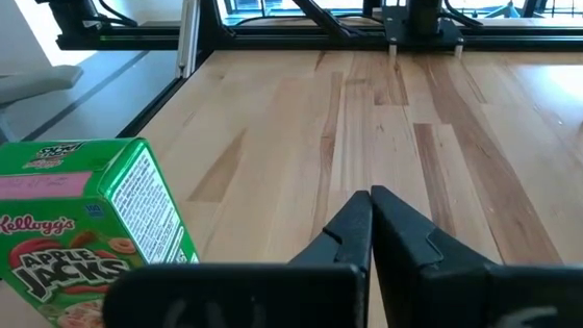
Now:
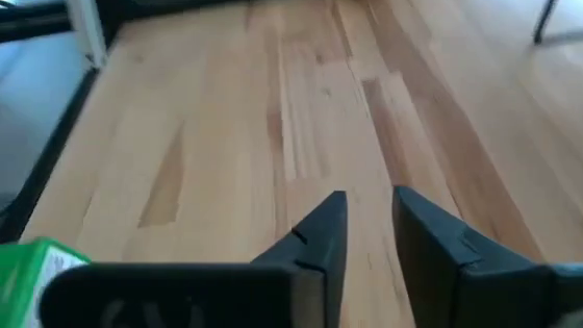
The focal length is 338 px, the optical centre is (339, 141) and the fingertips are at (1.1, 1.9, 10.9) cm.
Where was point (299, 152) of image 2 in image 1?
[346, 169]
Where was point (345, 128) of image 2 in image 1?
[392, 158]
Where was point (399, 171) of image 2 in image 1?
[439, 199]
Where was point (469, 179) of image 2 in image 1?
[509, 219]
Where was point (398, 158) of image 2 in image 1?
[439, 189]
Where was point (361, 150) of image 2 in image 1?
[405, 177]
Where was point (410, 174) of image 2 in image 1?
[450, 204]
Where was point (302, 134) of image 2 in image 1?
[351, 156]
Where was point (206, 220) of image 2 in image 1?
[249, 207]
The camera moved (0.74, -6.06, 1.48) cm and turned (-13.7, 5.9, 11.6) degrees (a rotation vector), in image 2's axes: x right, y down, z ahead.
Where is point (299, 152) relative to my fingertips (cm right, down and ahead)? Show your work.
Same point in image 1: (346, 169)
Lens distortion: small
Corrected for the turn = (346, 169) rotated by (13.7, -5.9, -11.6) degrees = (308, 90)
Shift in y = 90 - 152 = -62 px
Pixels from centre = 90 - 141 = -51 px
Depth = (focal length × move down - pixels from centre × move ahead) / shift = (338 × (-6.06) - (-51) × 1.48) / (-62) = (-2048.28 - (-75.48)) / (-62) = -1972.8 / (-62) = 31.8 cm
Right of the camera = (x - centre x) × depth / focal length = (299 - 339) × 31.8 / 338 = -3.8 cm
Down from the camera = (y - centre y) × depth / focal length = (152 - 141) × 31.8 / 338 = 1.0 cm
From the fingertips = (right, down, depth) - fingertips = (-3.8, 1.0, 31.8) - (1.1, 1.9, 10.9) = (-4.9, -0.9, 20.9) cm
Is that point where the fingertips would close? no
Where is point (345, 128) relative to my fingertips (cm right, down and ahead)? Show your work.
Same point in image 1: (392, 158)
Lens distortion: small
Corrected for the turn = (392, 158) rotated by (13.7, -5.9, -11.6) degrees = (352, 69)
Shift in y = 69 - 128 = -59 px
Pixels from centre = 69 - 141 = -72 px
Depth = (focal length × move down - pixels from centre × move ahead) / shift = (338 × (-6.06) - (-72) × 1.48) / (-59) = (-2048.28 - (-106.56)) / (-59) = -1941.72 / (-59) = 32.9 cm
Right of the camera = (x - centre x) × depth / focal length = (345 - 339) × 32.9 / 338 = 0.6 cm
Down from the camera = (y - centre y) × depth / focal length = (128 - 141) × 32.9 / 338 = -1.3 cm
From the fingertips = (right, down, depth) - fingertips = (0.6, -1.3, 32.9) - (1.1, 1.9, 10.9) = (-0.5, -3.2, 22.0) cm
Is that point where the fingertips would close? no
